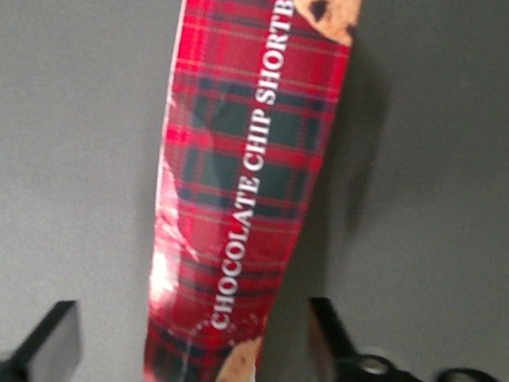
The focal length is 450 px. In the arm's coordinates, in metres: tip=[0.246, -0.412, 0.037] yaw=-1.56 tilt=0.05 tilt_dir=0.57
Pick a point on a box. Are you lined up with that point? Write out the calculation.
Box: at (248, 201)
Where the gripper would land: (189, 305)
Offset right in the image ≈ 0.020 m
Offset up in the image ≈ 0.050 m
Image right, in the arm's axes = (cos(yaw), sin(yaw)) = (cos(-1.56), sin(-1.56)) = (0.011, -1.000)
Image up, in the arm's axes = (-sin(yaw), cos(yaw)) = (1.000, 0.011)
Move = offset right * image right + offset up * image up = 0.020 * (0.011, -1.000) + 0.050 * (1.000, 0.011) = (0.050, -0.019) m
New position = tip + move = (0.246, -0.412) + (0.050, -0.019) = (0.296, -0.431) m
Length of the move = sqrt(0.050^2 + (-0.019)^2) = 0.053 m
Lined up (within 0.02 m)? 0.053 >= 0.02, so no
